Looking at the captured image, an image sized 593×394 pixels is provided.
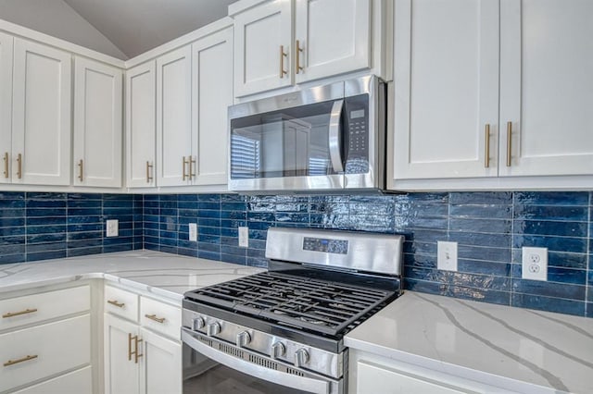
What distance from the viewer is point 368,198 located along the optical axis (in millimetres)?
1613

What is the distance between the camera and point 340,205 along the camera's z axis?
1.70 m

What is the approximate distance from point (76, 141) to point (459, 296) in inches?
88.8

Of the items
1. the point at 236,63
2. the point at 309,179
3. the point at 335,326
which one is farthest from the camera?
the point at 236,63

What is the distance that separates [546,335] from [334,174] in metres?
0.84

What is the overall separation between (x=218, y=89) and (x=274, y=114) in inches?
19.1

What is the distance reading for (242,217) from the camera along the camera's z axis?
2096 mm

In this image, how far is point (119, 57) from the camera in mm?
2680

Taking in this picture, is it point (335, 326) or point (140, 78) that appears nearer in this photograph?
point (335, 326)

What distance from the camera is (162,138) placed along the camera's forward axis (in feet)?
6.88

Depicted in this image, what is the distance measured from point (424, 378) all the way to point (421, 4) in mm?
1216

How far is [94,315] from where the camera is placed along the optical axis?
188 centimetres

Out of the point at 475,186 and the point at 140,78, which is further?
the point at 140,78

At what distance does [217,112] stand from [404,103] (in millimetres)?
1007

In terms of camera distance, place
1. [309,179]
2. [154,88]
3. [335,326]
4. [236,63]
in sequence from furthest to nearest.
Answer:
[154,88]
[236,63]
[309,179]
[335,326]

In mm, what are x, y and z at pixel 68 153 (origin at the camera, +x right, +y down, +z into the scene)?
(-1371, -264, 2049)

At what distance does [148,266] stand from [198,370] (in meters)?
0.85

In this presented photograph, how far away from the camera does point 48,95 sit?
1963mm

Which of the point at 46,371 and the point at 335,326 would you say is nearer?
the point at 335,326

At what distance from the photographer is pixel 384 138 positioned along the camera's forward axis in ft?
4.23

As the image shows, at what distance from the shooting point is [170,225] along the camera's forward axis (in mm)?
2523

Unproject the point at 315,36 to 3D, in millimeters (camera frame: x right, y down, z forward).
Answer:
(78, -664, 1410)

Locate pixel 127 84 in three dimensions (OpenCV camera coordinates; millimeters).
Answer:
(-1140, -759, 2303)
